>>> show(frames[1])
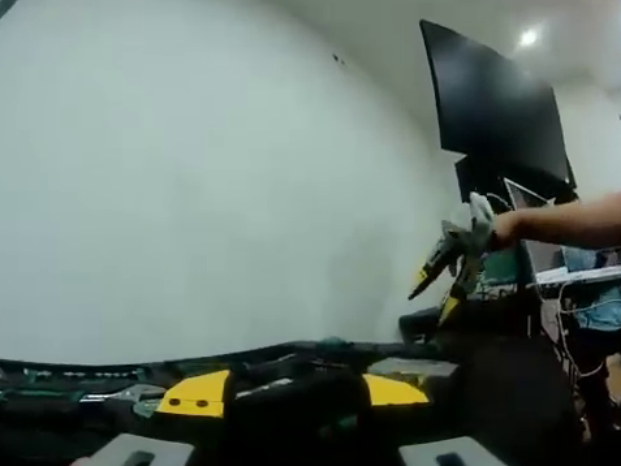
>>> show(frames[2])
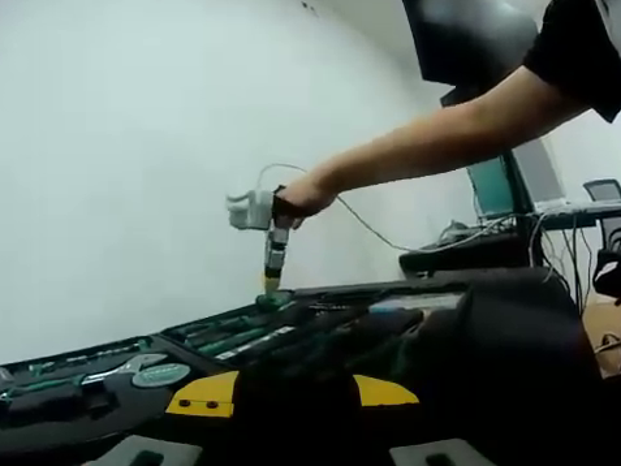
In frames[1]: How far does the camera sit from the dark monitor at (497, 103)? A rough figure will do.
~51 cm

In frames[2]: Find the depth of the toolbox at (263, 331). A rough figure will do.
~32 cm

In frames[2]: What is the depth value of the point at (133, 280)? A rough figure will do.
~51 cm

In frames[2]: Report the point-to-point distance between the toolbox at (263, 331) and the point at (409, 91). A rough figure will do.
~225 cm

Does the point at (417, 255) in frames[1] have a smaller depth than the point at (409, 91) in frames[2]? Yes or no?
yes

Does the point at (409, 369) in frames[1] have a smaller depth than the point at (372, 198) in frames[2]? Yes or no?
yes

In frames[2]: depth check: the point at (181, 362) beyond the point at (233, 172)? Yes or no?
no

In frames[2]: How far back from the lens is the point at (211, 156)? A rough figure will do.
~70 cm

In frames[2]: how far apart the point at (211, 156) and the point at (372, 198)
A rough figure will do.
~76 cm

